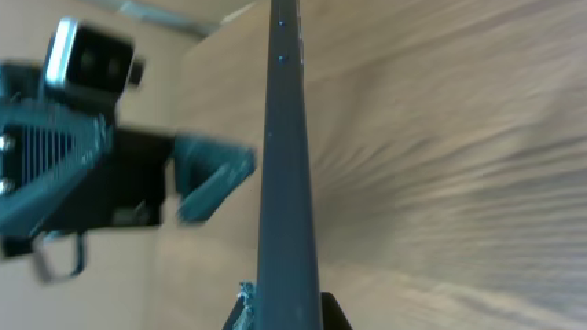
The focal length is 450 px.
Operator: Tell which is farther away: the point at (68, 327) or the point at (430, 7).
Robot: point at (68, 327)
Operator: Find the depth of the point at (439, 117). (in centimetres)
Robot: 37.4
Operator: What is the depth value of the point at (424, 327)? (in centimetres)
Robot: 35.8
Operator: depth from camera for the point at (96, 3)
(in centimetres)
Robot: 86.5
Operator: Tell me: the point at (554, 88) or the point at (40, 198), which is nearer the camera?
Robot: point at (40, 198)
